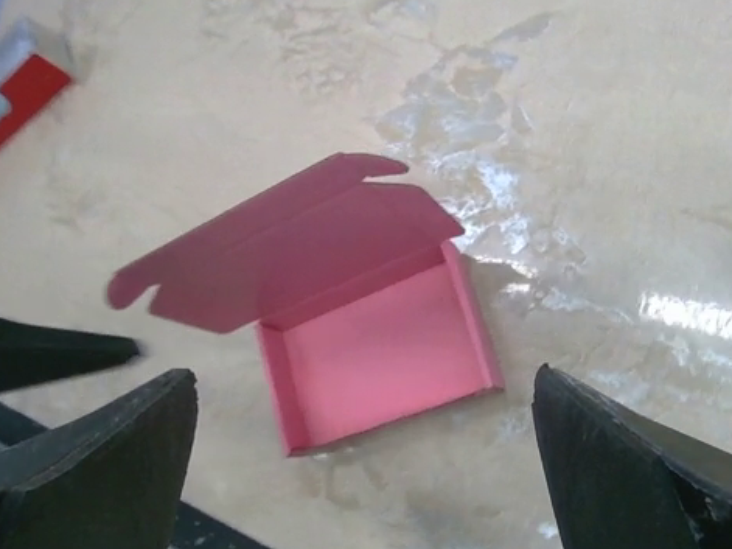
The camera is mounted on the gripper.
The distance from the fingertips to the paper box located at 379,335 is 20.5 cm.
